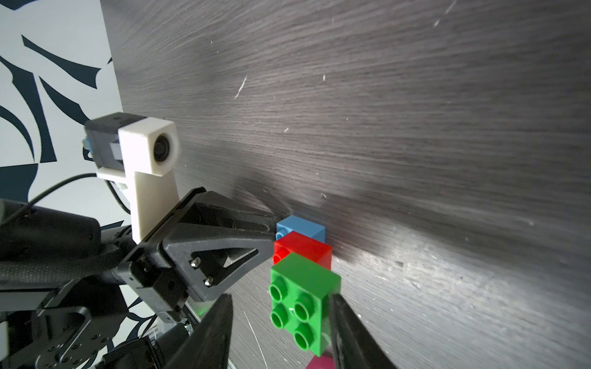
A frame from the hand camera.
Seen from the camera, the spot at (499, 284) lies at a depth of nine centimetres.
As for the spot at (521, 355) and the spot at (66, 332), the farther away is the spot at (66, 332).
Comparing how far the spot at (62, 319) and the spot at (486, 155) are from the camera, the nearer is the spot at (486, 155).
